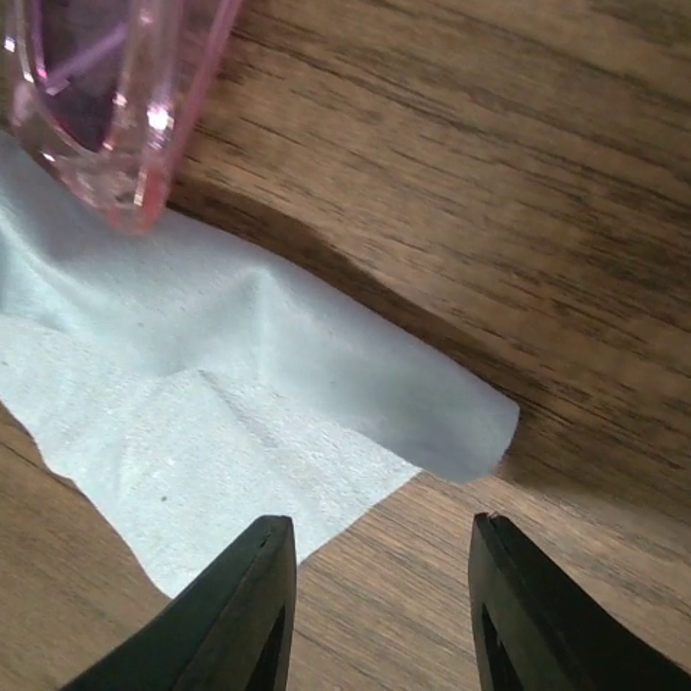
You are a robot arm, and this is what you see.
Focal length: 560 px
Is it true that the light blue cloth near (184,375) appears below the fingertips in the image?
No.
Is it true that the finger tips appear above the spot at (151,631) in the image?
Yes.
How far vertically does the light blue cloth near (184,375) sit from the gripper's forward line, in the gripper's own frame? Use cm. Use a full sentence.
In the gripper frame, the vertical correction needed to align with the light blue cloth is 1.1 centimetres up.
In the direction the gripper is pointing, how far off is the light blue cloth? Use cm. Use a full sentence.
In the pointing direction, the distance still to close between the jaws and the light blue cloth is 4.2 centimetres.
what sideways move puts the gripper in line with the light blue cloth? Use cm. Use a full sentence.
The left/right gap between the gripper fingers and the light blue cloth measures 4.5 centimetres to the left.
